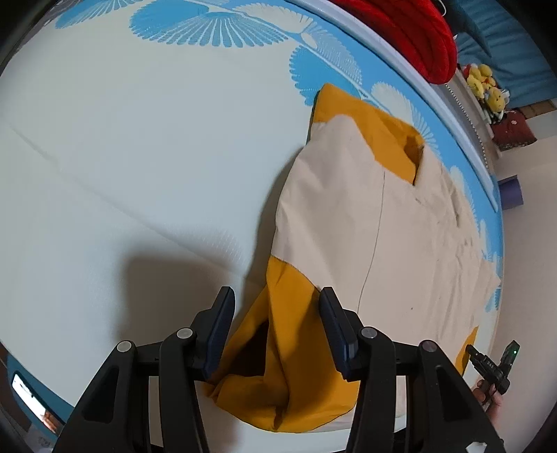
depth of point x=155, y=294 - 14.4 centimetres.
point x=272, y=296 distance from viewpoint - 12.1 centimetres.
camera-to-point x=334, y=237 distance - 16.0 centimetres.
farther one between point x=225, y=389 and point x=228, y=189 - Point x=228, y=189.
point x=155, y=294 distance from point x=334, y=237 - 14.6 centimetres.
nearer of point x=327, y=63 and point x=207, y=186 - Point x=207, y=186.
